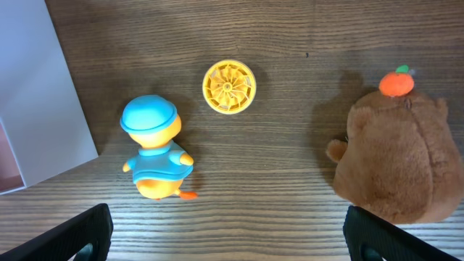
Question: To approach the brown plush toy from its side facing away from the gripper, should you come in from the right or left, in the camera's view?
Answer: right

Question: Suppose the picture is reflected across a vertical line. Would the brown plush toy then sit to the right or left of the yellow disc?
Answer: left

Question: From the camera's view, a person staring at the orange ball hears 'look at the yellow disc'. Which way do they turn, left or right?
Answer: left

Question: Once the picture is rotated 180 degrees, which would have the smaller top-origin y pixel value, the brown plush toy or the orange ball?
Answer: the brown plush toy

